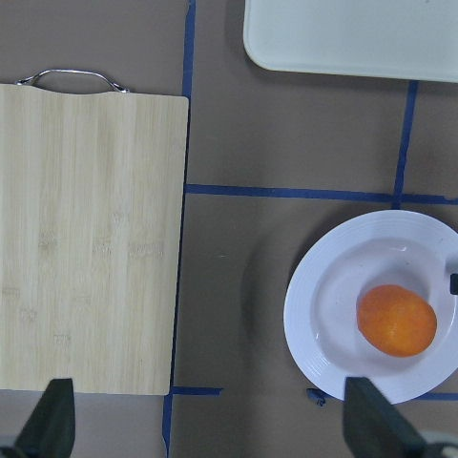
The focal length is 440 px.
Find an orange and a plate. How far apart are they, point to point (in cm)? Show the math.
Orange: at (395, 320), depth ≈ 44.1 cm
Plate: at (406, 248), depth ≈ 48.1 cm
Difference across the image ≈ 7.7 cm
Depth difference = 48.1 - 44.1 = 4.0 cm
Straight-line distance = √(difference across the image² + depth difference²) = √(7.7² + 4.0²) = 8.7 cm
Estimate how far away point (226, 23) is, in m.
0.453
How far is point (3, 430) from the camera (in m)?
0.529
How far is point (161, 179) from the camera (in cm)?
46.6
